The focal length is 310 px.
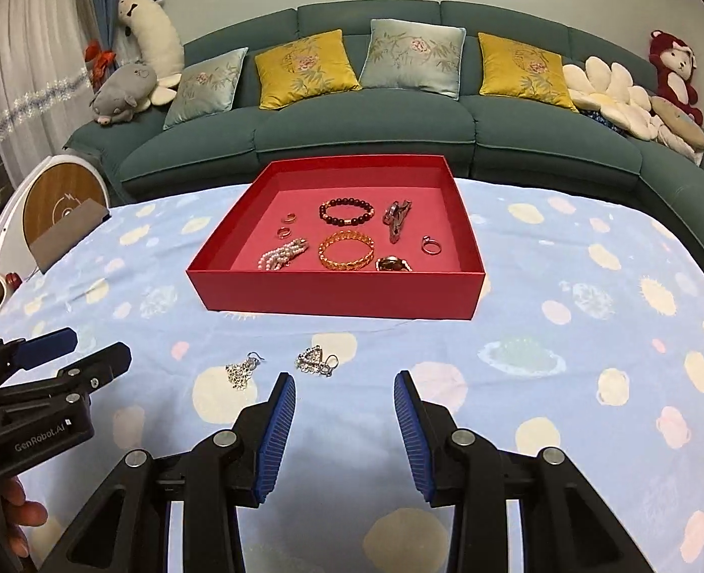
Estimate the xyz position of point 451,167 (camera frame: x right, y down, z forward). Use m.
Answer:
(0.320, -0.382, 0.910)

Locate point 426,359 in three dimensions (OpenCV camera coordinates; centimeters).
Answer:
(5.4, 5.2, 21.5)

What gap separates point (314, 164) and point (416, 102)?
2.322ft

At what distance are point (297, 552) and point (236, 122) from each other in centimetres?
120.0

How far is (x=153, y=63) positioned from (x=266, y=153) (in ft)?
3.945

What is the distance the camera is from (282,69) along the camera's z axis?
1060 millimetres

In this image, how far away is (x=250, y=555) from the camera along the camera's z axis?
0.122m

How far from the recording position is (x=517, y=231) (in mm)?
321

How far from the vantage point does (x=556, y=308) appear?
0.235 metres

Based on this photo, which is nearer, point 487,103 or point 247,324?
point 247,324

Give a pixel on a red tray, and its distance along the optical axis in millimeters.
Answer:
[337, 293], 233 millimeters

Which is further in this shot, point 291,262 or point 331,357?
point 291,262

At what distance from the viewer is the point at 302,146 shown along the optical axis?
88.6 cm

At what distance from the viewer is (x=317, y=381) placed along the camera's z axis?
21.0cm

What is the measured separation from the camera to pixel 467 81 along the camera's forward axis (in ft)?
3.387

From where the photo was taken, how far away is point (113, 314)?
0.927ft

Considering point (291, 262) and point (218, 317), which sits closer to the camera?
point (218, 317)

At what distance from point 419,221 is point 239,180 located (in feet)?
2.912
